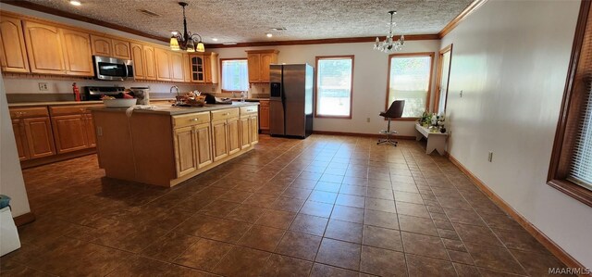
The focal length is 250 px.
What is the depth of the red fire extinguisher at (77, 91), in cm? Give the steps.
Edge pixels: (74, 82), (78, 101)
True span ≈ 34.6 cm
Span in the image = √((78 − 74)² + (101 − 82)²) = 19 px
Distance = focal length × true span ÷ span in the image = 250 × 34.6 ÷ 19 = 455.3 cm
